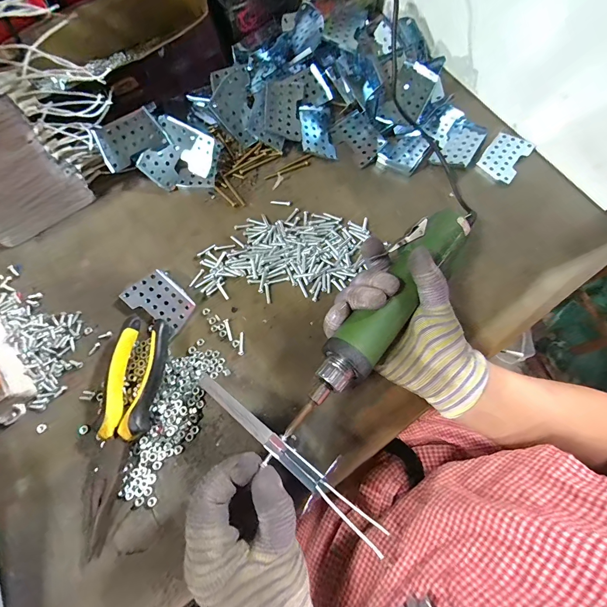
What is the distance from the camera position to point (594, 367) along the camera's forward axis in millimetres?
1203

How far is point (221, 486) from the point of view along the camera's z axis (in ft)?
0.706

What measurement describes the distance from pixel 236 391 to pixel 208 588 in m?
0.141

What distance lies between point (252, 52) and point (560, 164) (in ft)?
1.350

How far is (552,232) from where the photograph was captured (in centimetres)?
38.2

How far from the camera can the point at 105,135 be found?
0.346 metres

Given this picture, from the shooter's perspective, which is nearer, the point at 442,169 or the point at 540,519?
the point at 540,519

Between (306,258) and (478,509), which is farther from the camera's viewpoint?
(306,258)

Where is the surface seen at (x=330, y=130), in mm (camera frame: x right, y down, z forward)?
(33, -221, 409)

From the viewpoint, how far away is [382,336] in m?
0.268

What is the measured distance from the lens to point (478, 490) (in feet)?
0.827

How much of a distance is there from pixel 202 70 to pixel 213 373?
356mm

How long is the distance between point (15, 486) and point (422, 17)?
0.685m

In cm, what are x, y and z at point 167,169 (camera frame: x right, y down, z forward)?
(-15.9, -15.6, 37.0)

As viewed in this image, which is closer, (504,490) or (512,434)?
(504,490)

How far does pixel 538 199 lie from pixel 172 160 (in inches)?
16.84

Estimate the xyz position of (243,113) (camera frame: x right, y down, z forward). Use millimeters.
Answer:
(-71, -221, 373)

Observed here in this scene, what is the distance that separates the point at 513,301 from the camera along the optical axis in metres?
0.366

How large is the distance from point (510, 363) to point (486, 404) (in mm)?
203

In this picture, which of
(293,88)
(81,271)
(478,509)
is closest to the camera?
(478,509)

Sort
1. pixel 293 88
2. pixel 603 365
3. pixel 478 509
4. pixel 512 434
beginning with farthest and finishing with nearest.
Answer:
1. pixel 603 365
2. pixel 293 88
3. pixel 512 434
4. pixel 478 509

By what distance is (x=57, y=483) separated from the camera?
11.08 inches

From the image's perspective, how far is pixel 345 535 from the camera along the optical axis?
33.7 centimetres
